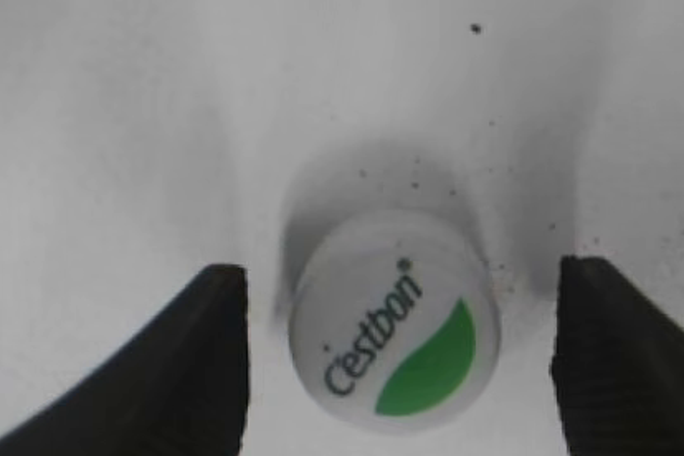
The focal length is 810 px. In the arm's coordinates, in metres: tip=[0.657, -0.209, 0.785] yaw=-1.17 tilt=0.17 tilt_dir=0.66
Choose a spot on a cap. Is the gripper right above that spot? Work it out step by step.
Cap: at (397, 342)
Where the gripper would land: (405, 321)
Offset right in the picture ≈ -0.001 m
Offset up in the picture ≈ 0.002 m
Picture right, in the arm's axes = (cos(yaw), sin(yaw)) = (cos(-1.17), sin(-1.17)) = (0.390, -0.921)
Picture up, in the arm's axes = (-sin(yaw), cos(yaw)) = (0.921, 0.390)
Move = offset right * picture right + offset up * picture up = -0.001 * (0.390, -0.921) + 0.002 * (0.921, 0.390) = (0.001, 0.002) m
New position = tip + move = (0.657, -0.209) + (0.001, 0.002) = (0.658, -0.207) m
Length of the move = sqrt(0.001^2 + 0.002^2) = 0.002 m
Lined up (within 0.02 m)? 0.002 < 0.02, so yes
